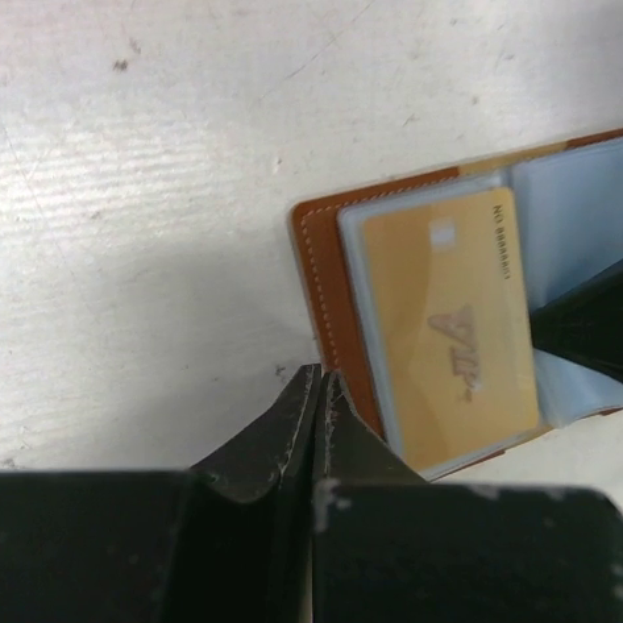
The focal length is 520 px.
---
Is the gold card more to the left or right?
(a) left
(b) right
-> b
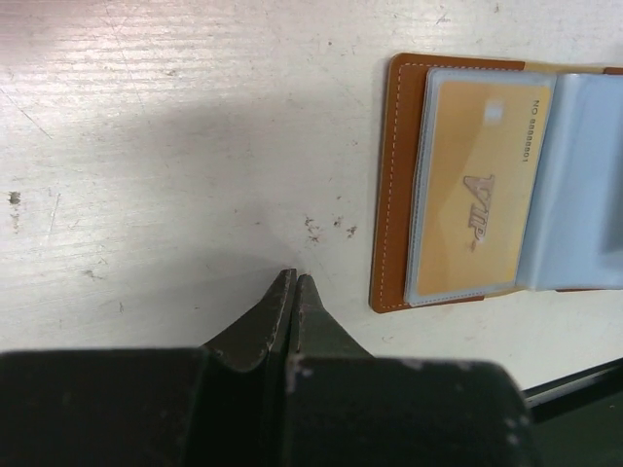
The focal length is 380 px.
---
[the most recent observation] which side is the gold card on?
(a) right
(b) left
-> a
